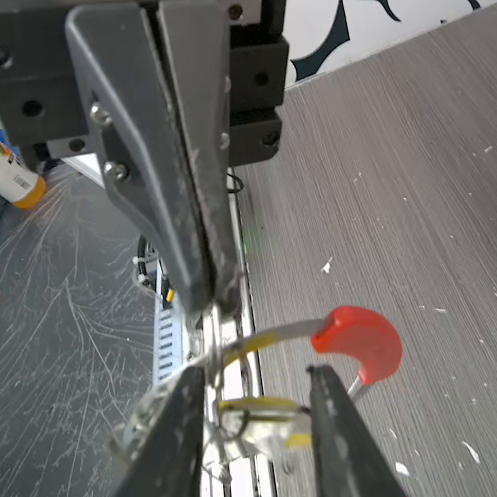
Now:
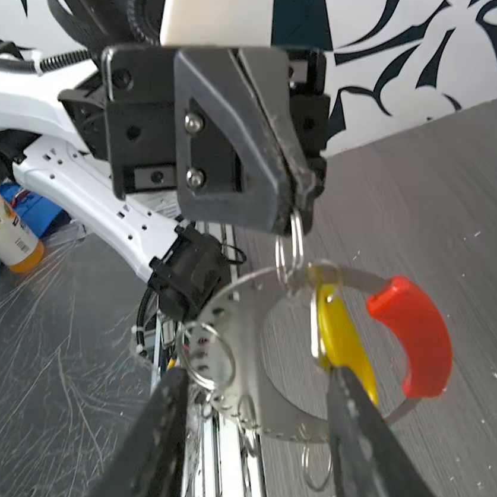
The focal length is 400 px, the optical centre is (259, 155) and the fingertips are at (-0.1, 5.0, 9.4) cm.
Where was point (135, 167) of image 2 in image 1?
[45, 140]
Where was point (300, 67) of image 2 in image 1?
[252, 3]
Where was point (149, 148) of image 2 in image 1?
[57, 121]
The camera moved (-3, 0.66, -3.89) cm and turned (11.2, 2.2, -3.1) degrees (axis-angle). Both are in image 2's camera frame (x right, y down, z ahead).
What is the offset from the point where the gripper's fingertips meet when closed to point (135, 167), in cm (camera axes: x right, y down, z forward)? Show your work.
In image 1: (45, 140)
Lens distortion: small
Without the rotation = (45, 140) rotated by (-11.2, -2.2, 3.1) degrees = (22, 207)
Disparity in x = 22 − 135 = -113 px
Pixels from centre = 22 − 259 = -237 px
Depth = (focal length × move right − pixels from centre × move ahead) ÷ disparity = (400 × (-3) − (-237) × (-3.89)) ÷ (-113) = (-1200 − 921.93) ÷ (-113) = -2121.93 ÷ (-113) = 18.8 cm
Right of the camera = (x − centre x) × depth ÷ focal length = (135 − 259) × 18.8 ÷ 400 = -5.8 cm
Down from the camera = (y − centre y) × depth ÷ focal length = (167 − 155) × 18.8 ÷ 400 = 0.6 cm
From the fingertips = (right, down, depth) − fingertips = (-5.8, 0.6, 18.8) − (-0.1, 5.0, 9.4) = (-5.7, -4.4, 9.4) cm
If I closed now, would that point be between the fingertips? no
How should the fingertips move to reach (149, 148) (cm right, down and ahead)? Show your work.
In image 1: (57, 121)
Lens distortion: small
Without the rotation = (57, 121) rotated by (-11.2, -2.2, 3.1) degrees = (37, 188)
Disparity in x = 37 − 149 = -112 px
Pixels from centre = 37 − 259 = -222 px
Depth = (focal length × move right − pixels from centre × move ahead) ÷ disparity = (400 × (-3) − (-222) × (-3.89)) ÷ (-112) = (-1200 − 863.58) ÷ (-112) = -2063.58 ÷ (-112) = 18.4 cm
Right of the camera = (x − centre x) × depth ÷ focal length = (149 − 259) × 18.4 ÷ 400 = -5.1 cm
Down from the camera = (y − centre y) × depth ÷ focal length = (148 − 155) × 18.4 ÷ 400 = -0.3 cm
From the fingertips = (right, down, depth) − fingertips = (-5.1, -0.3, 18.4) − (-0.1, 5.0, 9.4) = (-5.0, -5.3, 9.0) cm
If I closed now, would that point be between the fingertips? no
